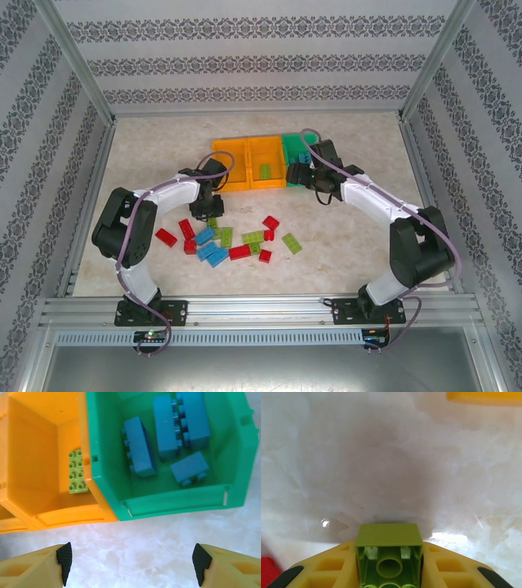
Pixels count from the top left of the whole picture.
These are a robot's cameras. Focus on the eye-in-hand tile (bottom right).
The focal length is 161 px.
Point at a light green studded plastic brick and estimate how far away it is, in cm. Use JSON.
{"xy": [388, 534], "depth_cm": 8.1}
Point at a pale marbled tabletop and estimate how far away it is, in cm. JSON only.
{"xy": [383, 453], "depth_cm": 8.5}
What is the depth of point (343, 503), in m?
0.09
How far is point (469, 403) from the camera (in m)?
0.08
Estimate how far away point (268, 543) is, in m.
0.10
